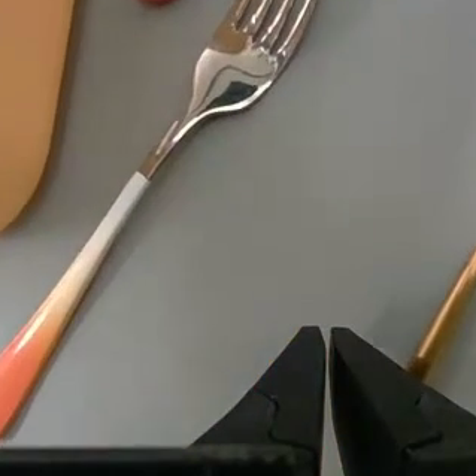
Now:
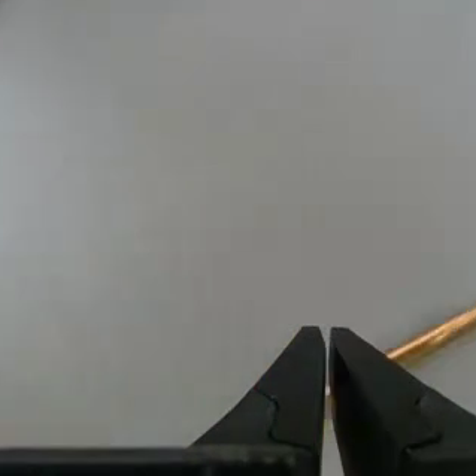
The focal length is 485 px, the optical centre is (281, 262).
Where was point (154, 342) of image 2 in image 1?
out of view
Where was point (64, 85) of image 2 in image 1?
[160, 369]
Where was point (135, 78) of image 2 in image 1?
[224, 353]
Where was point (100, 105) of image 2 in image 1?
[195, 383]
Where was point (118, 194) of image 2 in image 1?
hidden
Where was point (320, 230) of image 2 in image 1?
out of view
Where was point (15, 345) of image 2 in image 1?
out of view
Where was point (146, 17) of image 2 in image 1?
[226, 294]
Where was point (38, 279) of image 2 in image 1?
out of view
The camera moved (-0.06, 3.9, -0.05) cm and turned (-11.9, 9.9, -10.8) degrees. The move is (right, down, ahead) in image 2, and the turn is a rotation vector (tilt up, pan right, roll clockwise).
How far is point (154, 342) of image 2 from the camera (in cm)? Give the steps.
Match in image 1: out of view, so can't triangulate
Estimated depth ~ 13.1 cm
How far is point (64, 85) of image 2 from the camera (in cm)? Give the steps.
Match in image 1: (160, 369)
Lens distortion: small
Without the rotation = (160, 369) rotated by (11.9, -9.9, 10.8) degrees = (60, 237)
Parallax in y = 237 - 85 = 152 px
Pixels from centre = 237 - 262 = -25 px
Depth = (focal length * move down - pixels from centre * move ahead) / parallax = (485 * 3.9 - (-25) * (-0.05)) / 152 = (1891.5 - 1.25) / 152 = 1890.25 / 152 = 12.4 cm
